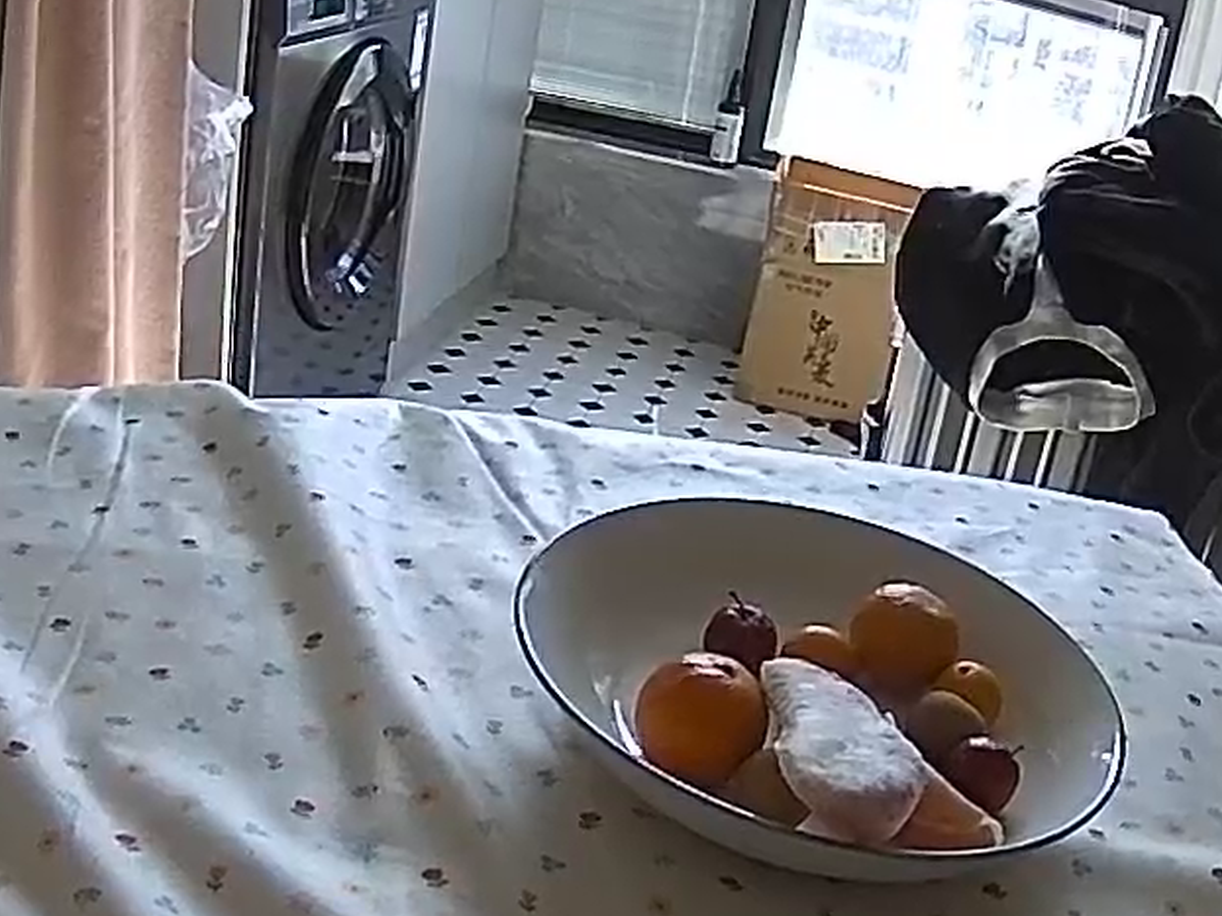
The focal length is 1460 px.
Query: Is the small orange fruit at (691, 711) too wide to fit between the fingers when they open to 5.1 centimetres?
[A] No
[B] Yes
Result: [A]
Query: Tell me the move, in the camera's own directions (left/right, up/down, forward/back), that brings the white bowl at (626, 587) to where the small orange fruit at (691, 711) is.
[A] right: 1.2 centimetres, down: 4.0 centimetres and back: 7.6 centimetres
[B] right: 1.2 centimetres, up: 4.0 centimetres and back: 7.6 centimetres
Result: [A]
